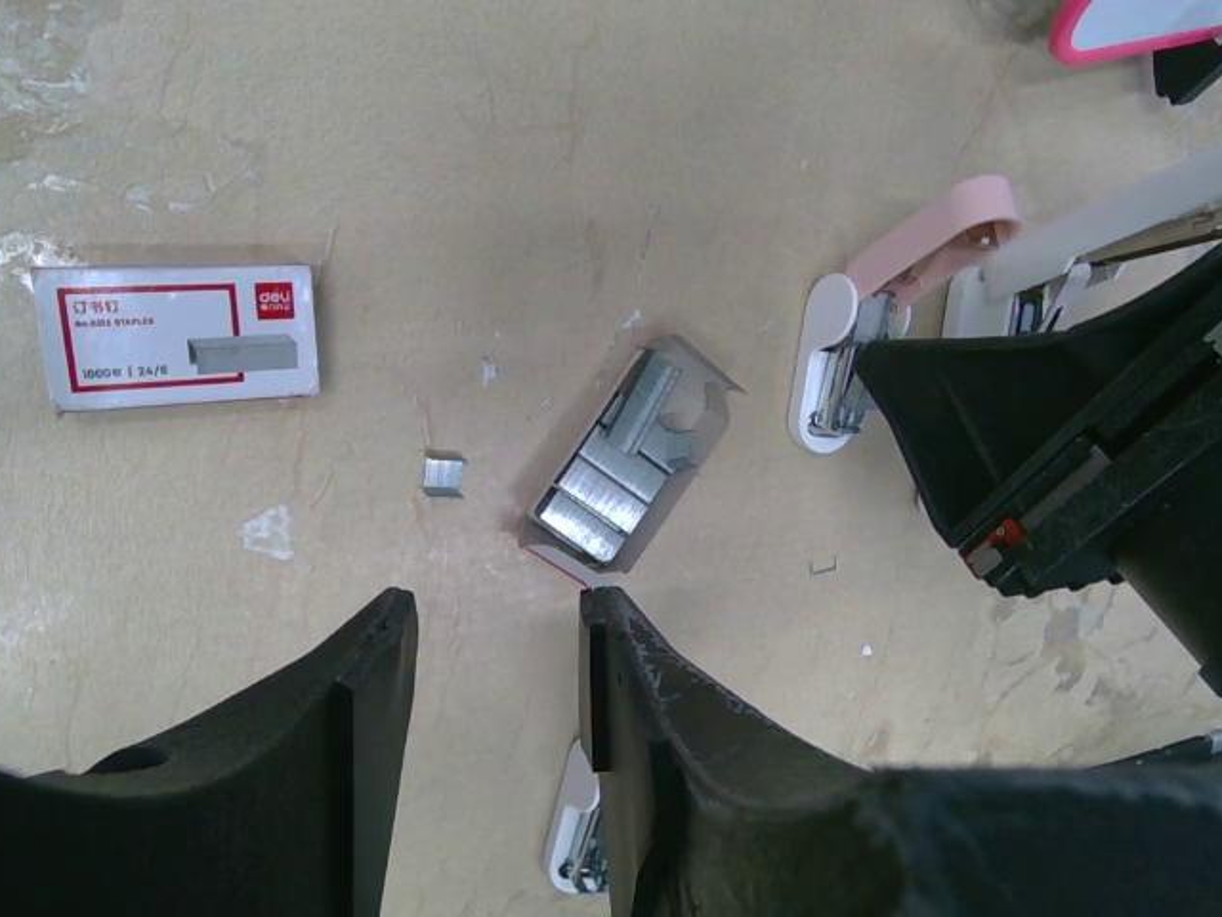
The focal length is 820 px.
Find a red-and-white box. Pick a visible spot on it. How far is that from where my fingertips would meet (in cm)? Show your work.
Where the fingertips would meet: pixel (507, 605), depth ≈ 14.8 cm
Red-and-white box: pixel (165, 335), depth ≈ 21.7 cm
Ahead = object depth − fingertip depth = 21.7 − 14.8 = 6.9 cm
Right of the fingertips ≈ -9.5 cm
Down from the fingertips ≈ -6.0 cm
Total distance = √(ahead² + right² + down²) = √(6.9² + (-9.5)² + (-6.0)²) = 13.2 cm
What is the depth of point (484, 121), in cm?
25.1
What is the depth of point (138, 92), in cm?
21.7
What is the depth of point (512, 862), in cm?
31.1
